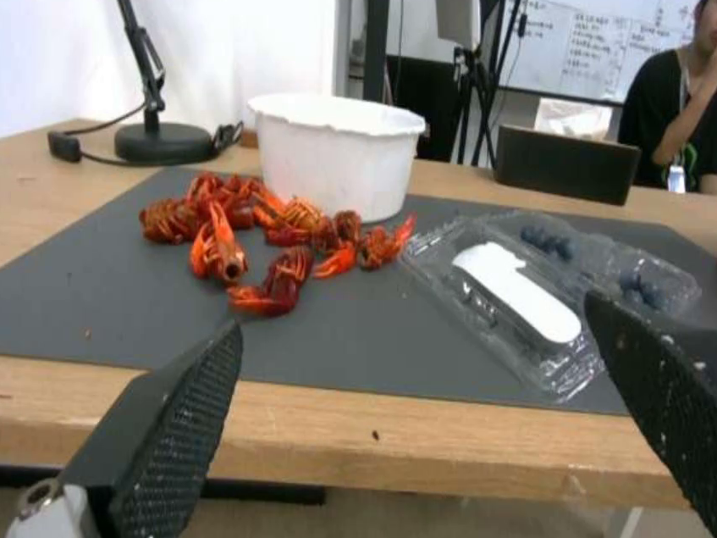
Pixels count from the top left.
The spot at (653, 69) has a depth from the camera of 176.0 centimeters.
When the spot at (37, 63) and the spot at (120, 145) are compared by camera distance, the farther is the spot at (37, 63).
The photo places the spot at (337, 524) at a depth of 111.9 centimeters.
